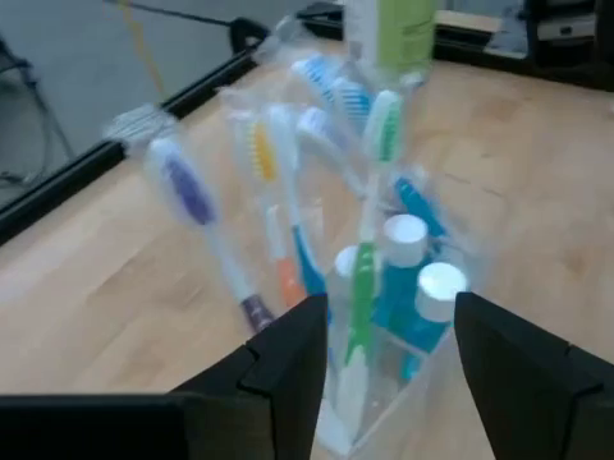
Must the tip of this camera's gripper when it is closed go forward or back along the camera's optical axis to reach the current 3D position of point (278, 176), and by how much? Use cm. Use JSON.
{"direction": "forward", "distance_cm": 7.2}

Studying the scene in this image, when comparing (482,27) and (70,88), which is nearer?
(482,27)

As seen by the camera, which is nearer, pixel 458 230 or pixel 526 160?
pixel 458 230

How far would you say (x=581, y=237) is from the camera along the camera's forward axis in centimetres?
31.5

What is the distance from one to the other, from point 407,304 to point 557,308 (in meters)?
0.135

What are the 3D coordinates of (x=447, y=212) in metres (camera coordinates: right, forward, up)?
(0.123, 0.351, 0.015)

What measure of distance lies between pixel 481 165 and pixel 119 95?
7.931ft

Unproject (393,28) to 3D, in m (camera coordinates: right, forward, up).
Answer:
(0.096, 0.450, 0.223)

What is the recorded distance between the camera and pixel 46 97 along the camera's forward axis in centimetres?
243.1

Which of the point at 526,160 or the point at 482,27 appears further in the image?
the point at 482,27

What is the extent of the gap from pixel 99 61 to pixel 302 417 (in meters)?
3.114

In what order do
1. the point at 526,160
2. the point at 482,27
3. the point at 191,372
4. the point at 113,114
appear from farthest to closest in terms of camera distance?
the point at 113,114, the point at 482,27, the point at 526,160, the point at 191,372

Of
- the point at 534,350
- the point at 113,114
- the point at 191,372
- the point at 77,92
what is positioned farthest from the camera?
the point at 77,92

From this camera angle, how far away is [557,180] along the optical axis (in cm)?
36.3

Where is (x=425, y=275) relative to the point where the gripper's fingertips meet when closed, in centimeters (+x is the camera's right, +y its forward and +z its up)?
(3.5, 8.5, -0.2)

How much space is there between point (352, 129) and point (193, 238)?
21.8 centimetres

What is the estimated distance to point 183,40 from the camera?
283.5 centimetres

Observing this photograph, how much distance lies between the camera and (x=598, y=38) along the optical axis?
0.663ft

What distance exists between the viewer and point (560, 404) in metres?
0.056

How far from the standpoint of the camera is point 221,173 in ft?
1.391

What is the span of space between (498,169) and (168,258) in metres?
0.310

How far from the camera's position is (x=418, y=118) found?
458 millimetres

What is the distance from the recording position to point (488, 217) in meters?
0.341

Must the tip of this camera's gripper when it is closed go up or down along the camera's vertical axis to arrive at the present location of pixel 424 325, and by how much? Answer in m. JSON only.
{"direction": "down", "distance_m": 0.029}

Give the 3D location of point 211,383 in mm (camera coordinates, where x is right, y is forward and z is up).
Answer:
(-14, 63, -23)

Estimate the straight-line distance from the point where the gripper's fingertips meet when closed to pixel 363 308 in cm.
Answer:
8.9

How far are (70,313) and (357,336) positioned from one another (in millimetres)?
237
